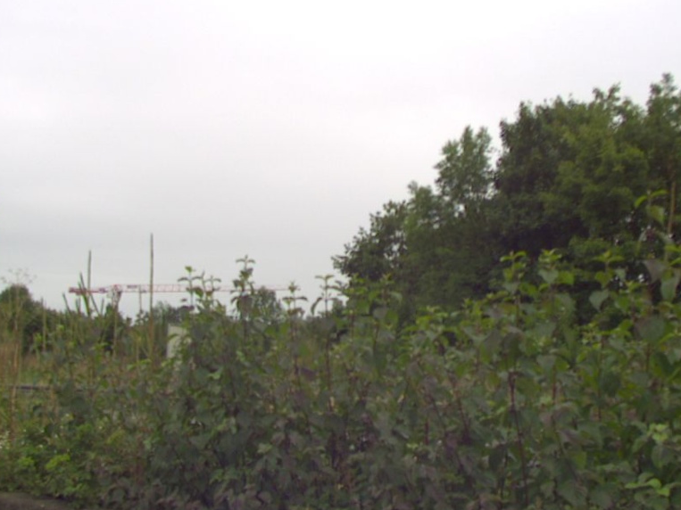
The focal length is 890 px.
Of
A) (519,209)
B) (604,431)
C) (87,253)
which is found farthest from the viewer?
(519,209)

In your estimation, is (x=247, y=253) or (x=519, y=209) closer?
(x=247, y=253)

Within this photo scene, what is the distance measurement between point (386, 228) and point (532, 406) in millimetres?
39946

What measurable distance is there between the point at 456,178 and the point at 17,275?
30.1 m

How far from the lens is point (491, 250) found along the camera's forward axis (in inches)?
1462

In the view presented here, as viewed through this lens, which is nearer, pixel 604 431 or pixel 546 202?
pixel 604 431

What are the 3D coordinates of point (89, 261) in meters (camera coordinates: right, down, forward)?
(-1.39, 0.04, 4.88)

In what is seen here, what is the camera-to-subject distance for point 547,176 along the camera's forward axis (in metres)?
35.2

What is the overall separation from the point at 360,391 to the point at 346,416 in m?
0.23

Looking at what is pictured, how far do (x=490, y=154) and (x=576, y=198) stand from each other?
500 centimetres

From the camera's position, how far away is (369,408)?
3175 millimetres

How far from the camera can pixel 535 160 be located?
3488 cm

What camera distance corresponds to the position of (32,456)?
17.2 feet

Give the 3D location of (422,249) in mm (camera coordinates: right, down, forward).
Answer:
(3283, -171, 36343)

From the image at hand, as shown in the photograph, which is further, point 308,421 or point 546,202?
point 546,202

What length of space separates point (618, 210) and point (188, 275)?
3023 cm

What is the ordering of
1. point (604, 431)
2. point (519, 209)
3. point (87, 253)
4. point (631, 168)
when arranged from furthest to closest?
point (519, 209) > point (631, 168) > point (87, 253) > point (604, 431)

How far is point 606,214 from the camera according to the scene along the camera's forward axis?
32.0 m

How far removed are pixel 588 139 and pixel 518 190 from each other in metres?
3.13

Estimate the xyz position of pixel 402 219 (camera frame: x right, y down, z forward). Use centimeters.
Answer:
(302, -160, 4376)

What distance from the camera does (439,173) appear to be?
36.7m

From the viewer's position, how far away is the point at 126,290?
203 inches

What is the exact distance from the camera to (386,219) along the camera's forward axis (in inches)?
1690
